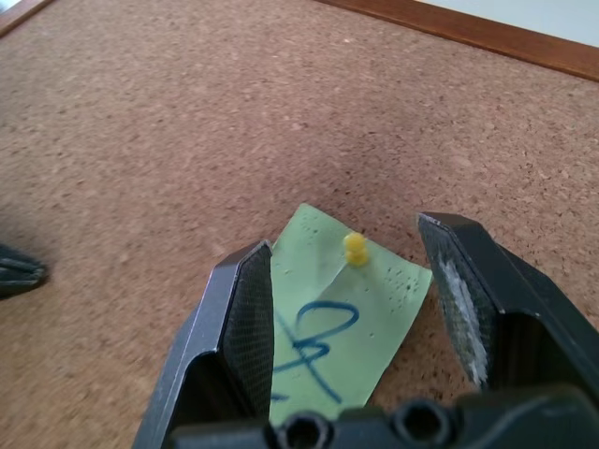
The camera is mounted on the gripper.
- whether the yellow pushpin at pixel (356, 248) is farther from the viewer than the spot at (191, 40)
(yes/no)
- No.
- distance from camera to the still-pinned light-green paper note at pixel (338, 318)?
- The still-pinned light-green paper note at pixel (338, 318) sits about 13.0 cm away.
- Please verify whether the lens is less than 9 cm from the spot at (453, 85). (yes/no)
- No.
- What's the camera's distance to the spot at (442, 70)?
- About 18.9 cm.
- What's farther from the viewpoint: the spot at (392, 177) or the spot at (26, 100)?
- It's the spot at (26, 100).
- Distance of the spot at (454, 99) from the lens?
- It's about 17.9 cm away.
- Depth estimate for the spot at (352, 366), please.
- I'd say 12.3 cm.
